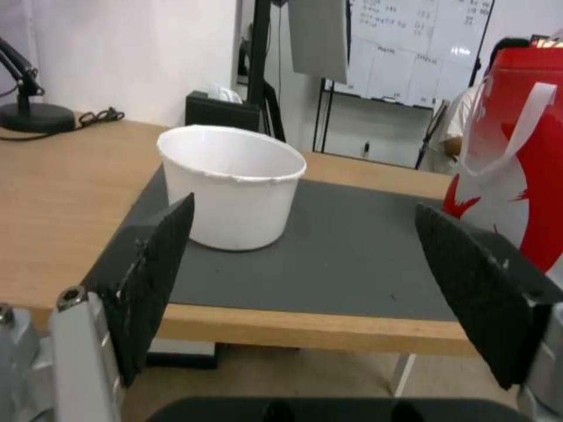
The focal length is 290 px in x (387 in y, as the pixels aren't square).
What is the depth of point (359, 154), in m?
3.396
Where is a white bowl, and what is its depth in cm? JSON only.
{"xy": [255, 198], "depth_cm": 37.1}
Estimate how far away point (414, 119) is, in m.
3.349
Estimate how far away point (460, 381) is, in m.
1.373
